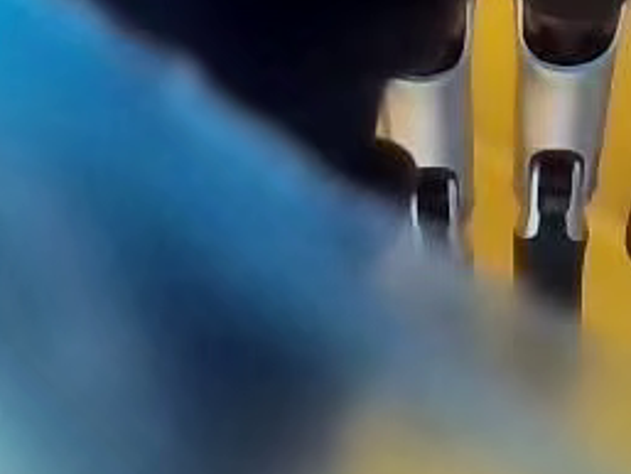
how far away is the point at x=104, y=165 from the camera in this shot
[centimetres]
The point at x=104, y=165 lies at roughly 8.9 cm from the camera.

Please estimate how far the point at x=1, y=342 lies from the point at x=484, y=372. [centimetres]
From the point at x=1, y=342 to the point at x=484, y=372 it is 7.5 cm.

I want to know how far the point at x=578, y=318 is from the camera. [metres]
From where the picture was taken, the point at x=578, y=318 is about 0.129 m away.

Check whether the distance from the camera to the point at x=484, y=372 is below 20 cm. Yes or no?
yes

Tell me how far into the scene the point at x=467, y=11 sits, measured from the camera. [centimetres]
The depth of the point at x=467, y=11 is 8.1 cm.

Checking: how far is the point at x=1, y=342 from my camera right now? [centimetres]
The distance between the lens and the point at x=1, y=342 is 11.5 cm.

